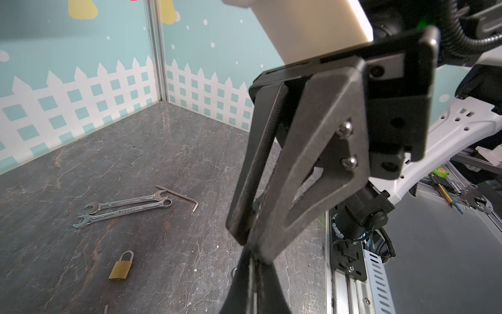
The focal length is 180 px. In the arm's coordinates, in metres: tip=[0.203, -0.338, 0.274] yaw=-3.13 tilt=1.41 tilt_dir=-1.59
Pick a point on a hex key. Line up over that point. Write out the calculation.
Hex key: pixel (179, 194)
Where the gripper would land: (252, 253)
Error right in the image ≈ -0.132 m
Error up in the image ≈ 0.239 m
Image right, in the arm's axes = (cos(yaw), sin(yaw)) = (cos(-3.13), sin(-3.13)) = (-1.000, -0.012)
Image up, in the arm's axes = (-sin(yaw), cos(yaw)) = (0.012, -1.000)
Move = error right · image right + error up · image up = -0.132 · (-1.000, -0.012) + 0.239 · (0.012, -1.000) = (0.135, -0.237) m
New position = tip + move = (0.203, -0.338) + (0.135, -0.237) = (0.338, -0.575) m
Length of the move = √(0.135² + (-0.237)²) = 0.273 m
Lined up before the move (within 0.02 m)? 0.273 ≥ 0.02, so no
